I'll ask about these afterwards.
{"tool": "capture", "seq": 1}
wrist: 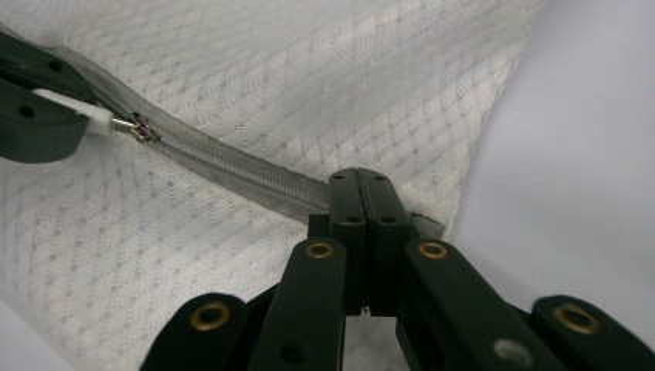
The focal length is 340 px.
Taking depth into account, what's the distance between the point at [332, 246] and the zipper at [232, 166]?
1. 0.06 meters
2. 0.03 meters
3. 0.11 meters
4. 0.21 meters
1.
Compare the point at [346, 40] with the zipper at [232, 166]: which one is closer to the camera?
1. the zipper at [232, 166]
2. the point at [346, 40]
1.
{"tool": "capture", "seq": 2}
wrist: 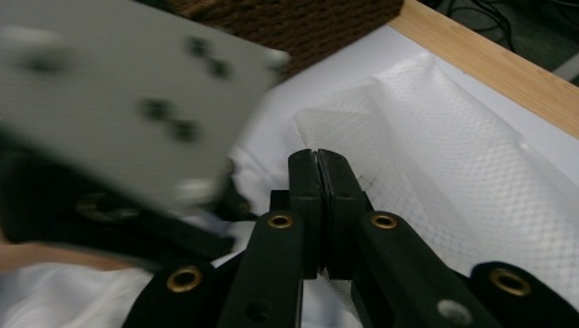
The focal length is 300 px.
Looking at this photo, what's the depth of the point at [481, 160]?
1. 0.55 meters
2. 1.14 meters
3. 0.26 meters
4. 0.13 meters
3.
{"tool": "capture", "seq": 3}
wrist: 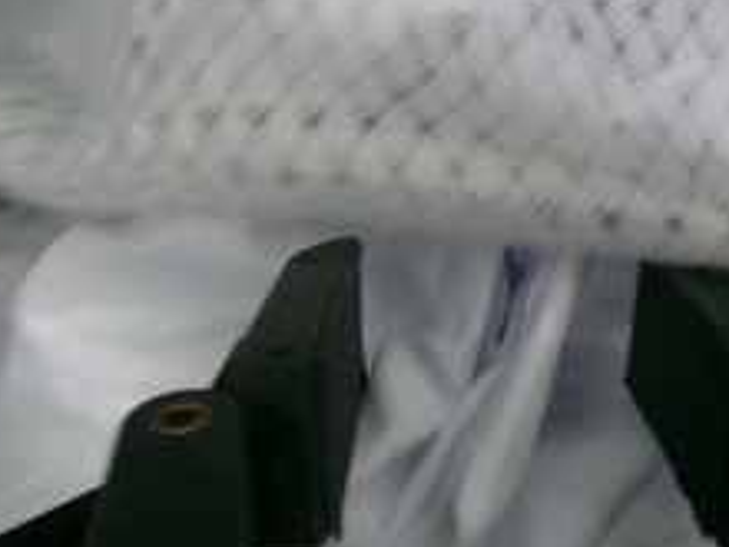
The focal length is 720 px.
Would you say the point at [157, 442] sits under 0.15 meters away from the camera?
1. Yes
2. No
1.
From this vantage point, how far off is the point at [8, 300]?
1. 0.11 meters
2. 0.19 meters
2.
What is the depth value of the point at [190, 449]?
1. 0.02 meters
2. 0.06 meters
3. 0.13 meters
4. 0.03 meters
2.
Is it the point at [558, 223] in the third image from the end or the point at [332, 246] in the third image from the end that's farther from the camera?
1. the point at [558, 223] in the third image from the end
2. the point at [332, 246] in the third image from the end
1.
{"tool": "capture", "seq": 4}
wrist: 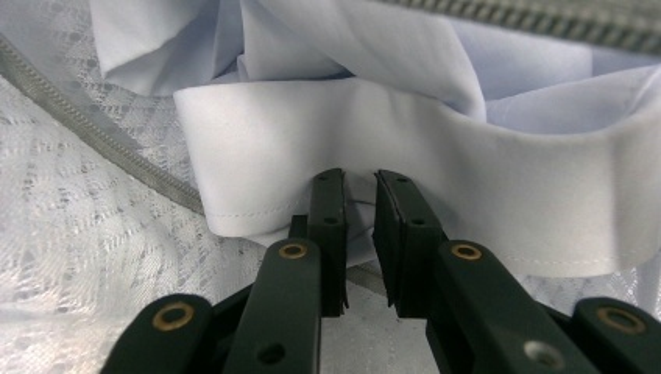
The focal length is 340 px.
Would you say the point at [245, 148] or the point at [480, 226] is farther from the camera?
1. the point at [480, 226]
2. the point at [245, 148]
2.
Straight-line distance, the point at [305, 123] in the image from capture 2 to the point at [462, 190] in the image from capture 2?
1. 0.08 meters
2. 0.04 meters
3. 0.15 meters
3.
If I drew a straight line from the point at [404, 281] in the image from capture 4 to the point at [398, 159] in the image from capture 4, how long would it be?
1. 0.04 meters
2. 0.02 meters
1.
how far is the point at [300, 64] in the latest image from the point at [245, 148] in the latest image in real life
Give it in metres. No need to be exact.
0.03 meters
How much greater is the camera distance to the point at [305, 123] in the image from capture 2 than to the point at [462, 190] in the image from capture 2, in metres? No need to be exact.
0.04 meters
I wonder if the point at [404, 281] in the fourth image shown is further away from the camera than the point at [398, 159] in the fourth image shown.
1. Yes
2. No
2.
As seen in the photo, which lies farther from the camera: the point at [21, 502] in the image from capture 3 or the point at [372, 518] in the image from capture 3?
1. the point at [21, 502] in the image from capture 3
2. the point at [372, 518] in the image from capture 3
1.
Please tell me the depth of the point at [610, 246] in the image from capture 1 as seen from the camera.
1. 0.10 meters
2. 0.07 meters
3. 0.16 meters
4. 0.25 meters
1.
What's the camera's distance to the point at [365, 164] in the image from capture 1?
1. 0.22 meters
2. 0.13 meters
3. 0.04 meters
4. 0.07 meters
2.
